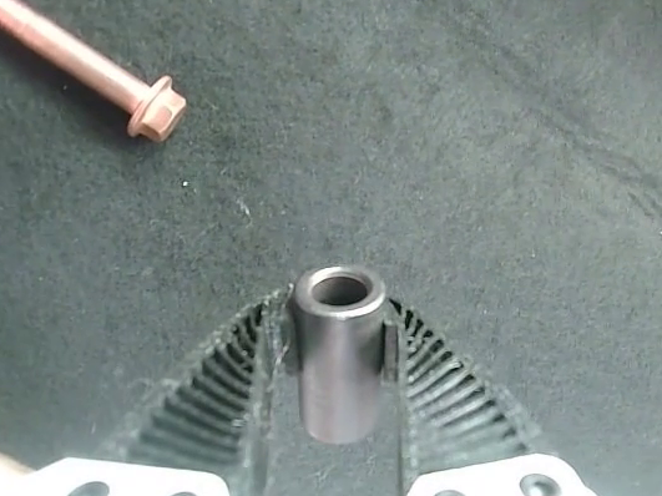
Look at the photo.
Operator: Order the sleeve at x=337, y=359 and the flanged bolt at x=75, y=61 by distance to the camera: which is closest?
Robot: the sleeve
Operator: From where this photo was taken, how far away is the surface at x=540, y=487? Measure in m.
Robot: 0.080 m
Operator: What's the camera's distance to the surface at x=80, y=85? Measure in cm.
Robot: 17.3 cm
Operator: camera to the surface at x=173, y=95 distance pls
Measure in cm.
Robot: 17.2 cm
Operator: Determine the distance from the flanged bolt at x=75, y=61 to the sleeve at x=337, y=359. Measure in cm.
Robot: 11.8 cm
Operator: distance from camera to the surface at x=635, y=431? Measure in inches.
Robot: 10.4 in
